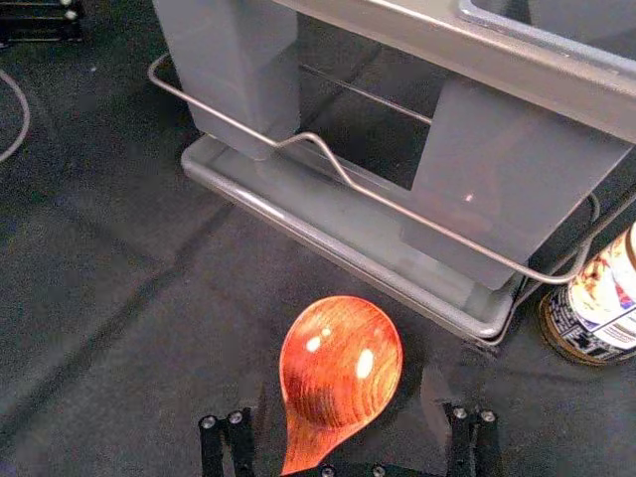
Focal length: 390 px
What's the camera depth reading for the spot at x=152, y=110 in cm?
31.9 centimetres
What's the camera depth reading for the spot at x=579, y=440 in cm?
20.3 centimetres
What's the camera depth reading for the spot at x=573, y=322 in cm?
19.7 centimetres
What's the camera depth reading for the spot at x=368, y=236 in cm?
25.5 centimetres
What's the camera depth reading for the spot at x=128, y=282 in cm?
24.6 centimetres
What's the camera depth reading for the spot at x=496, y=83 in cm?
10.8 centimetres
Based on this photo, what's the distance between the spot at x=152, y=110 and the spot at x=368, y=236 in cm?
20.8 centimetres
